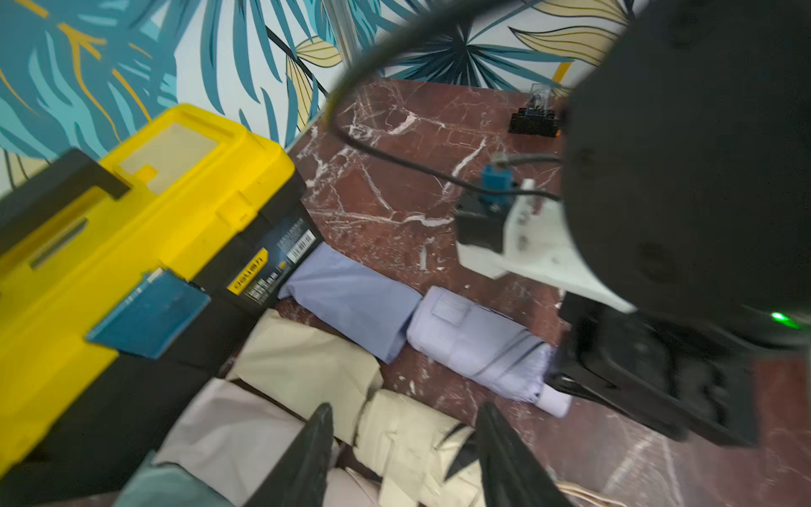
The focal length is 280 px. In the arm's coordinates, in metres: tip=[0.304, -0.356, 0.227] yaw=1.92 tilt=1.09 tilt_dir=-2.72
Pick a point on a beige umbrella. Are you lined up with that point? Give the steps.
Beige umbrella: pixel (408, 434)
Spot straight below the gripper: (436, 443)
Offset right in the image ≈ -0.023 m
Offset up in the image ≈ 0.007 m
Image right, in the arm's axes = (cos(yaw), sin(yaw)) = (cos(1.92), sin(1.92)) = (-0.342, 0.940)
Image up, in the arm's axes = (-sin(yaw), cos(yaw)) = (-0.940, -0.342)
Move = offset right × image right + offset up × image up = -0.023 × (-0.342, 0.940) + 0.007 × (-0.940, -0.342) = (0.001, -0.024) m
New position = tip + move = (0.304, -0.356) + (0.001, -0.024) = (0.305, -0.380) m
Distance to move = √(0.001² + (-0.024)²) = 0.024 m
Lined up (within 0.02 m)? 0.024 ≥ 0.02, so no
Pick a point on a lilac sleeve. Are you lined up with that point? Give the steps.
Lilac sleeve: pixel (351, 298)
Spot straight below the gripper: (436, 443)
Offset right in the image ≈ -0.091 m
Offset up in the image ≈ 0.139 m
Image right, in the arm's axes = (cos(yaw), sin(yaw)) = (cos(1.92), sin(1.92)) = (-0.342, 0.940)
Image up, in the arm's axes = (-sin(yaw), cos(yaw)) = (-0.940, -0.342)
Move = offset right × image right + offset up × image up = -0.091 × (-0.342, 0.940) + 0.139 × (-0.940, -0.342) = (-0.100, -0.133) m
New position = tip + move = (0.304, -0.356) + (-0.100, -0.133) = (0.204, -0.489) m
Distance to move = √((-0.100)² + (-0.133)²) = 0.166 m
Lined up (within 0.02 m)? 0.166 ≥ 0.02, so no
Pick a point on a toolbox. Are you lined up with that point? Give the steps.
Toolbox: pixel (131, 210)
Spot straight below the gripper: (436, 443)
Offset right in the image ≈ -0.240 m
Offset up in the image ≈ 0.154 m
Image right, in the arm's axes = (cos(yaw), sin(yaw)) = (cos(1.92), sin(1.92)) = (-0.342, 0.940)
Image up, in the arm's axes = (-sin(yaw), cos(yaw)) = (-0.940, -0.342)
Move = offset right × image right + offset up × image up = -0.240 × (-0.342, 0.940) + 0.154 × (-0.940, -0.342) = (-0.063, -0.278) m
New position = tip + move = (0.304, -0.356) + (-0.063, -0.278) = (0.241, -0.634) m
Distance to move = √((-0.063)² + (-0.278)²) = 0.285 m
Lined up (within 0.02 m)? 0.285 ≥ 0.02, so no
